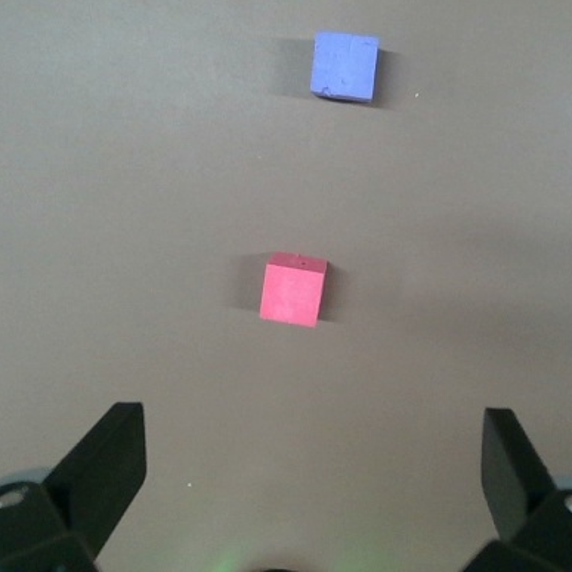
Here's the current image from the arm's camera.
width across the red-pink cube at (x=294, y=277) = 6.1 cm
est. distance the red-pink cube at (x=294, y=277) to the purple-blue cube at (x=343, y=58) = 22.5 cm
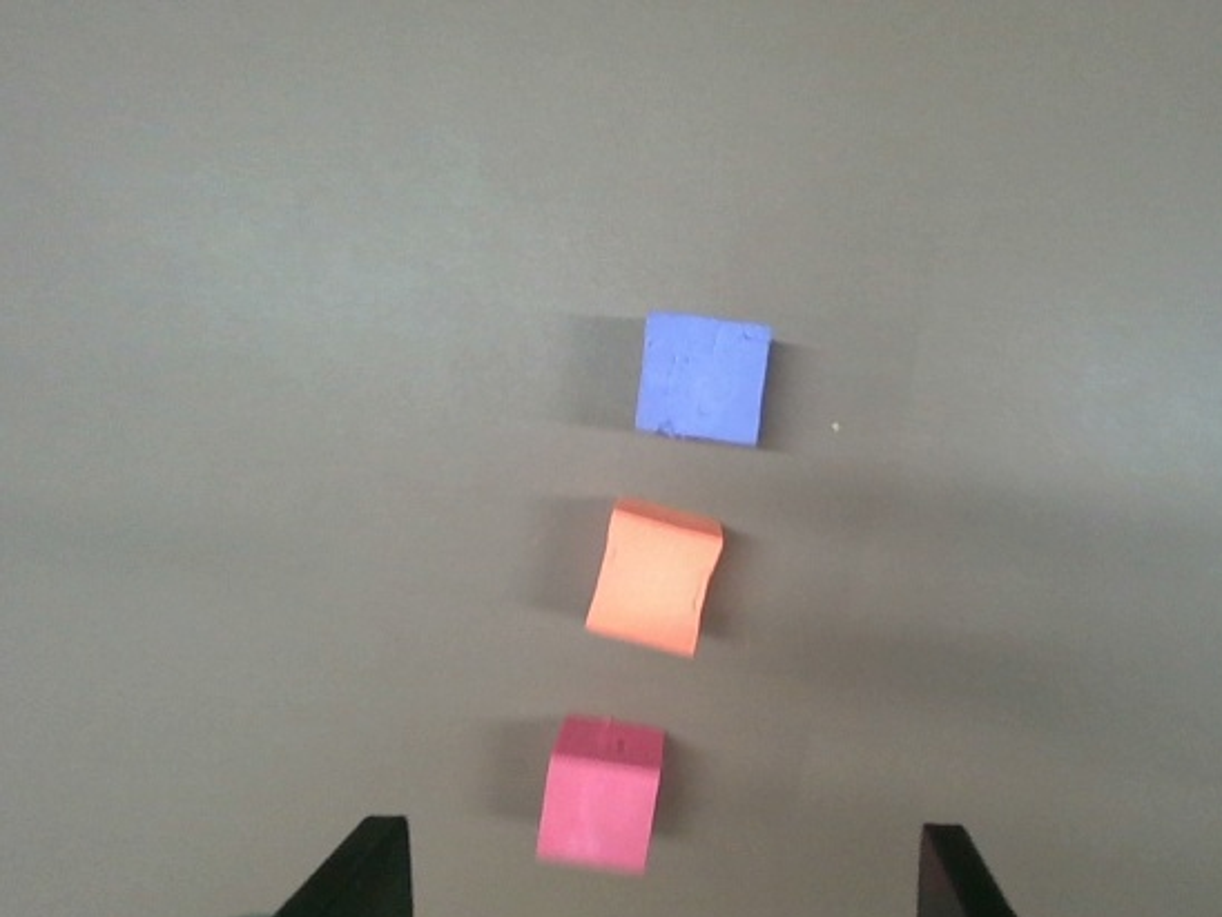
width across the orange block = 5.6 cm
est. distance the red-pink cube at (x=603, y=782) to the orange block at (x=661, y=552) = 12.9 cm
